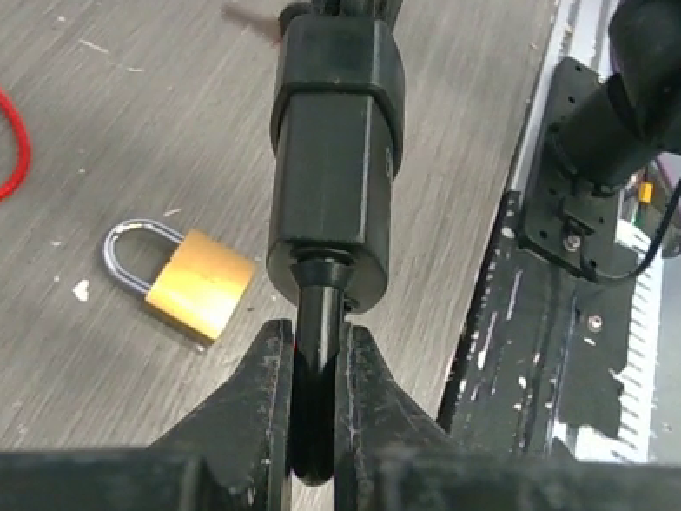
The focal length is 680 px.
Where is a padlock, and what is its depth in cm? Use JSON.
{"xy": [200, 287], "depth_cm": 32.7}
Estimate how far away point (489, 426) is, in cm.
37.5
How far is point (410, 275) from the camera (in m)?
0.402
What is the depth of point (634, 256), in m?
0.479
